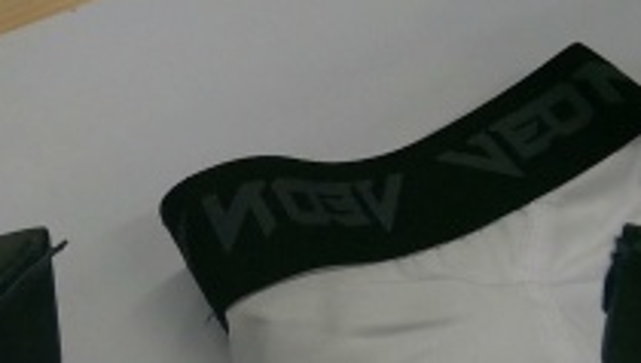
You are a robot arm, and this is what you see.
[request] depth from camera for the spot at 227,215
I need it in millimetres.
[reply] 161 millimetres.
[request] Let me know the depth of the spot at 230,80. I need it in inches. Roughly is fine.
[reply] 10 inches.
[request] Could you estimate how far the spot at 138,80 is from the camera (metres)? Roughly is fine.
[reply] 0.26 metres.
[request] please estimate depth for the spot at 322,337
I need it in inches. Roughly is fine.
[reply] 6 inches.
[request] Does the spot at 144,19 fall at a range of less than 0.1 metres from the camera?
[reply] No.
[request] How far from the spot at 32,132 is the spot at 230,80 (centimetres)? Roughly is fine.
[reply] 8 centimetres.
